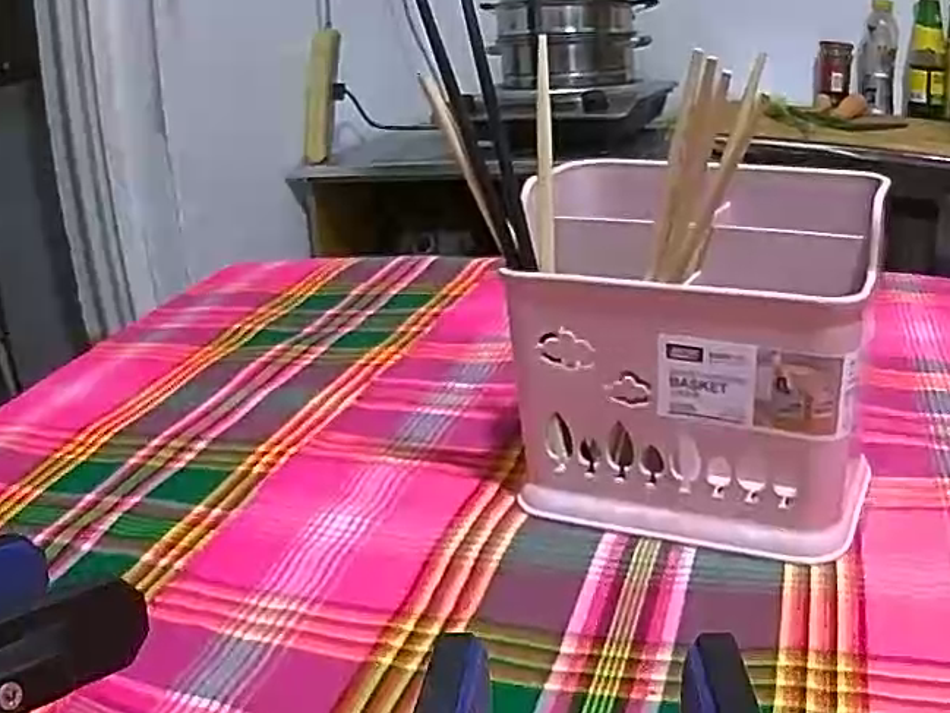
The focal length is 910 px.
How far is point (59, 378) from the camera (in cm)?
57.5
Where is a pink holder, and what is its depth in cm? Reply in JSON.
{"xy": [694, 415], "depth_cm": 34.4}
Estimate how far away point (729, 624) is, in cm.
31.7
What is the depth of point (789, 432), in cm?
33.1
